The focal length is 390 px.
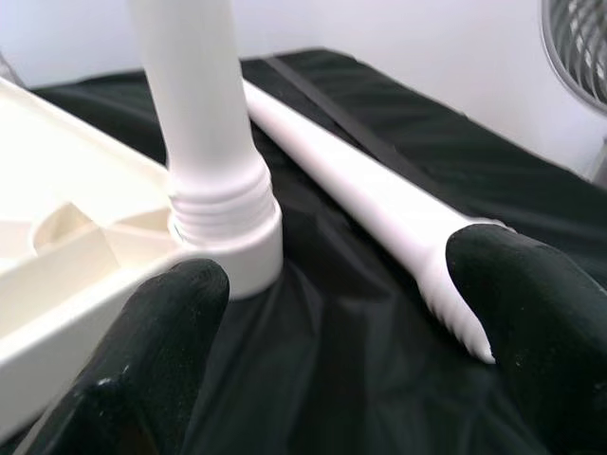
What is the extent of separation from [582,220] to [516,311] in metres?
0.182

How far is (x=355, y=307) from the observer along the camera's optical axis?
0.167 m

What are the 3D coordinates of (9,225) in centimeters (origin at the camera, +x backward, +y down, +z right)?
(-19.7, 0.2, -15.3)

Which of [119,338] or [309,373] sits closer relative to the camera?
[119,338]

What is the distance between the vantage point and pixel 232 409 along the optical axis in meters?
0.130

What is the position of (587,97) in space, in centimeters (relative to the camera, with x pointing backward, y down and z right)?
(-34.4, -11.2, 25.4)

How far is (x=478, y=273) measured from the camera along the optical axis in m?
0.086

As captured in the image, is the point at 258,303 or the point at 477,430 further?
the point at 258,303

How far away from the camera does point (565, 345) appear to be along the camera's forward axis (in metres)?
0.063

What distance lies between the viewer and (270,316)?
0.166 meters

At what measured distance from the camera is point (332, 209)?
0.750 ft

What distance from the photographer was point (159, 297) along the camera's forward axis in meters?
0.074

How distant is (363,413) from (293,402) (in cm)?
2.4

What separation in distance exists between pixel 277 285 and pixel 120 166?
0.140m

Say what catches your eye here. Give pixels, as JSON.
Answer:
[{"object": "screwed-in leg", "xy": [194, 142]}]

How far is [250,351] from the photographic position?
151 millimetres

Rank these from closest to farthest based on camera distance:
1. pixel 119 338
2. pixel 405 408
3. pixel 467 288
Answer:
pixel 119 338 → pixel 467 288 → pixel 405 408

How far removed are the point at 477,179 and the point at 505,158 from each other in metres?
0.038
